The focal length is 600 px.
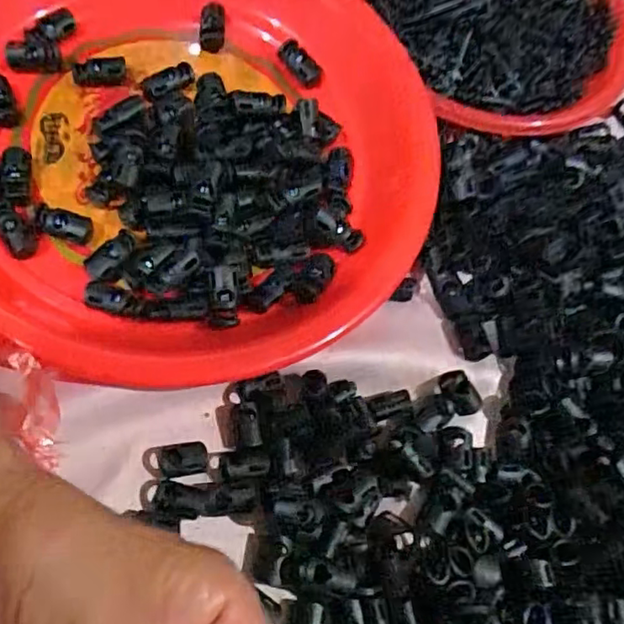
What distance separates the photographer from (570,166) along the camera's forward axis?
0.337 metres

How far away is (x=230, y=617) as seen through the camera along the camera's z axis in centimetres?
18.4

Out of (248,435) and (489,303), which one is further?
(489,303)

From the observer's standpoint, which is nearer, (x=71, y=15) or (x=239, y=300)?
(x=239, y=300)

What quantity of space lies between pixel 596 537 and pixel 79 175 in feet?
0.926

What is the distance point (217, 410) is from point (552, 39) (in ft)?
0.899

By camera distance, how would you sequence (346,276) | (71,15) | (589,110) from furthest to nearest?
(589,110), (71,15), (346,276)

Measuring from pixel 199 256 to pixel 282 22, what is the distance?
6.25 inches

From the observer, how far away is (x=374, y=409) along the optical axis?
275 mm

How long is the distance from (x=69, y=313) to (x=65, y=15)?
0.170 meters

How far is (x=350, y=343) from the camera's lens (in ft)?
0.925

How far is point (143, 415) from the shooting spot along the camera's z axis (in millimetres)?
252

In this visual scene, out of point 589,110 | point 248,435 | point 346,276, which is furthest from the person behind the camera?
point 589,110

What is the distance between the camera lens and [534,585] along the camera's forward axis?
24.6 centimetres

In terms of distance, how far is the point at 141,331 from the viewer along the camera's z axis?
261 millimetres

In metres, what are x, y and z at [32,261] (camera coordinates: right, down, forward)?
(-0.133, -0.023, 0.268)

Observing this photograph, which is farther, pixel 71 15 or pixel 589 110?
pixel 589 110

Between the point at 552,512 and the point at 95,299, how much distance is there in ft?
0.713

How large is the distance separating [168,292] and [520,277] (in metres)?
0.164

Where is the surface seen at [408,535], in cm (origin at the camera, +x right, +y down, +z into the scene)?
(3.7, 9.4, 25.1)

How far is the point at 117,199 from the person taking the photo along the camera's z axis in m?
0.284

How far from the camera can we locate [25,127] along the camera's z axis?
29.2cm

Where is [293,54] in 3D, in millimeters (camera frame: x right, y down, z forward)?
(-15, -137, 349)
